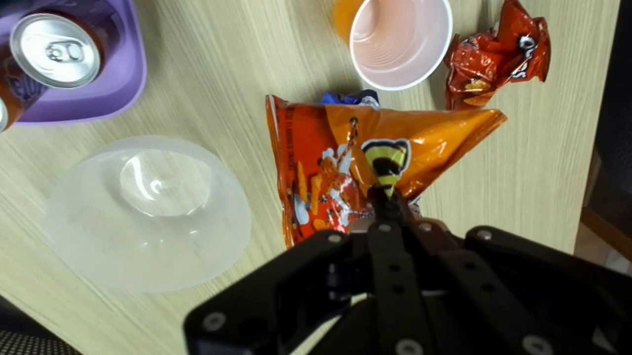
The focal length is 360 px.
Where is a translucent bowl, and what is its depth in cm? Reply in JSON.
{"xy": [153, 257], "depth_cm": 44.7}
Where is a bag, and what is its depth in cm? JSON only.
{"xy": [316, 162], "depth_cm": 17.6}
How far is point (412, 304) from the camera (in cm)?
8.4
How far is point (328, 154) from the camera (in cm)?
17.3
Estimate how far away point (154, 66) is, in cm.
38.4
